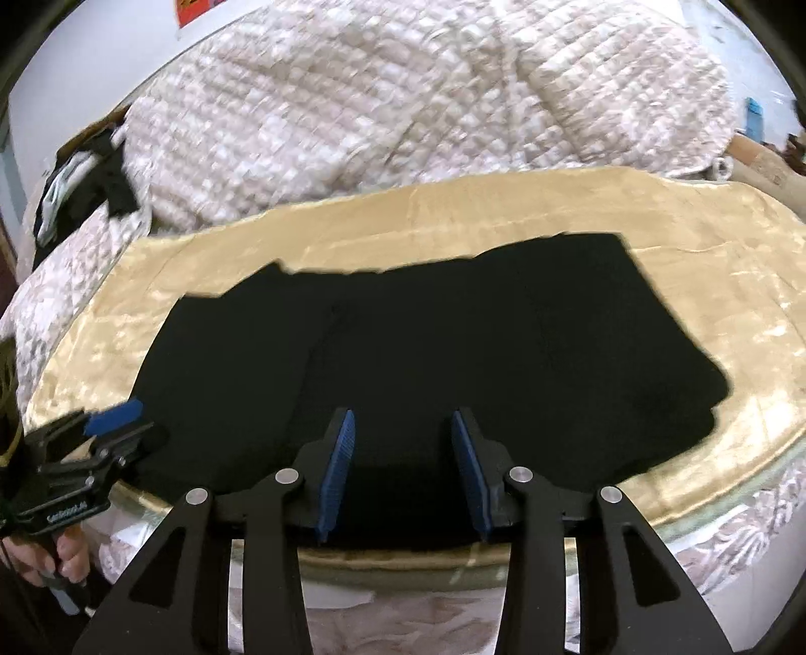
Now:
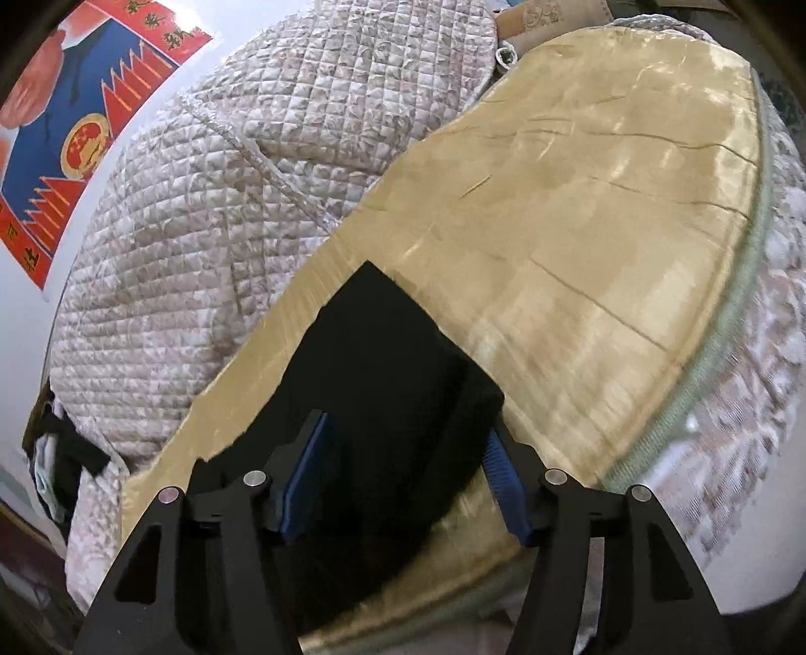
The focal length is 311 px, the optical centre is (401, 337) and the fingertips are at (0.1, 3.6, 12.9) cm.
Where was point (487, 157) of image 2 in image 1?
[698, 237]
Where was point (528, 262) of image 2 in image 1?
[726, 339]
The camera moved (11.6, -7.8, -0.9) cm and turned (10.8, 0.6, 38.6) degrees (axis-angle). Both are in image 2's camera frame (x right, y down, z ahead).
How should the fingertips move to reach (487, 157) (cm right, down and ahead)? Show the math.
In image 1: (698, 237)
Lens distortion: too large to triangulate
Estimated depth ≈ 25.5 cm
Right of the camera ≈ 8.4 cm
Down from the camera ≈ -17.4 cm
From the fingertips = (right, down, depth) − fingertips = (8.4, -17.4, 25.5) − (0.1, 3.6, 12.9) = (8.3, -21.0, 12.6) cm
Between the fingers? no
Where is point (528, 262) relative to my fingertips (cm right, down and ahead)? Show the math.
In image 1: (726, 339)
Lens distortion: too large to triangulate
Estimated depth ≈ 14.3 cm
Right of the camera ≈ 6.4 cm
Down from the camera ≈ -3.8 cm
From the fingertips = (right, down, depth) − fingertips = (6.4, -3.8, 14.3) − (0.1, 3.6, 12.9) = (6.3, -7.4, 1.4) cm
Between the fingers? no
